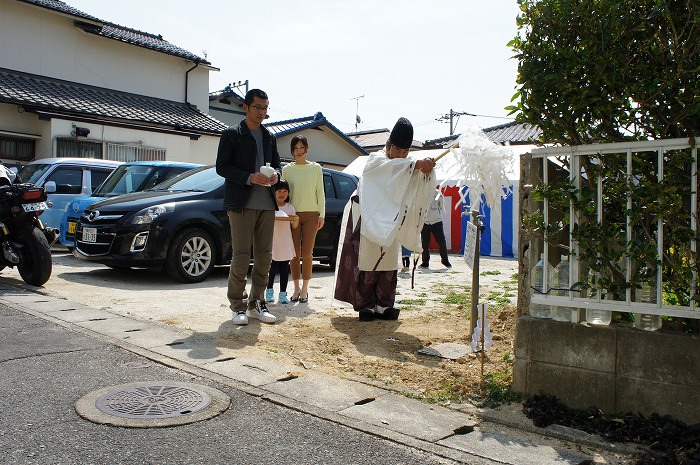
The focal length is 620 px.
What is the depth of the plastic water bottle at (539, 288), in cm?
343.9
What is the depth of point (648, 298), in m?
3.18
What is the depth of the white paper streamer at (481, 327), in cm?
383.4
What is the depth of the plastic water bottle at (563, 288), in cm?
343.6
